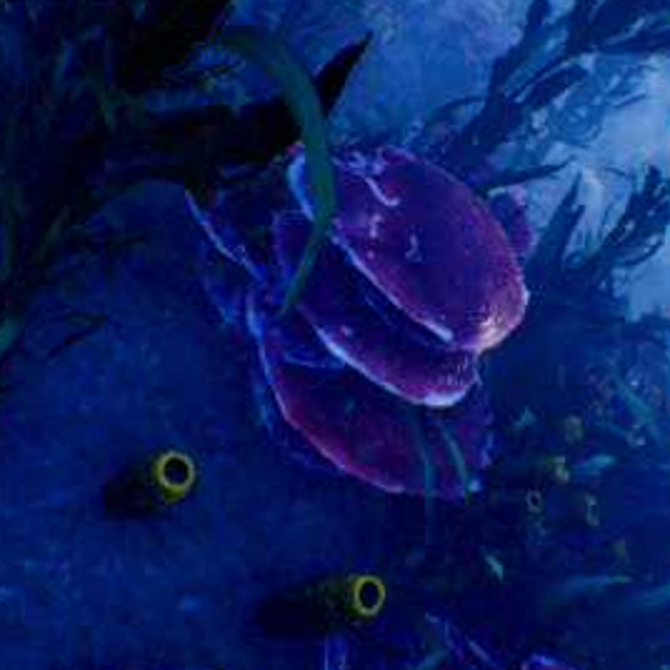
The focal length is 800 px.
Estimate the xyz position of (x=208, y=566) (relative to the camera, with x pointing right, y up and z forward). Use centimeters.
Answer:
(-47, -90, 351)

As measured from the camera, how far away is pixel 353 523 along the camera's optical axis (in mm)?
3867

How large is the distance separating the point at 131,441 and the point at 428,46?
26.1 ft

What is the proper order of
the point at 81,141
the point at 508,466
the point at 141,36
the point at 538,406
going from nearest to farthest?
the point at 141,36 → the point at 81,141 → the point at 508,466 → the point at 538,406

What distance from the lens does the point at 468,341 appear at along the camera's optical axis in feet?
11.2

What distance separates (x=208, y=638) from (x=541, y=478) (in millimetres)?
1611

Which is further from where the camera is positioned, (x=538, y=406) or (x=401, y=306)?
(x=538, y=406)

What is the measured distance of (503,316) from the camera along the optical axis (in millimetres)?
3602

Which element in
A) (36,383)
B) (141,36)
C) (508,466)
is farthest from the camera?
(508,466)

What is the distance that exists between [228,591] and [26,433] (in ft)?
3.31

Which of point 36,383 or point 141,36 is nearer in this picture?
point 141,36

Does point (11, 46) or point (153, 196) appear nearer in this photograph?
point (11, 46)

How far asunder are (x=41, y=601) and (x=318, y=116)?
89.2 inches

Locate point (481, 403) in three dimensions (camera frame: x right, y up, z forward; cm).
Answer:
(82, -36, 438)

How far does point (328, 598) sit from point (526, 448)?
1.57 meters

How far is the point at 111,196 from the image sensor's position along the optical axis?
220 cm

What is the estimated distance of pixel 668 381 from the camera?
21.3ft

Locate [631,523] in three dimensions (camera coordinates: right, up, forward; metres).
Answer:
(1.80, -1.11, 4.76)

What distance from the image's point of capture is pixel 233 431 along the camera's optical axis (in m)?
3.71

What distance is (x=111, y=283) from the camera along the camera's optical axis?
3.50 metres

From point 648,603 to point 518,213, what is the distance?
90.3 inches

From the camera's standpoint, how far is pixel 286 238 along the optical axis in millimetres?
3454

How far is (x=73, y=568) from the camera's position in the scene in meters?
3.29
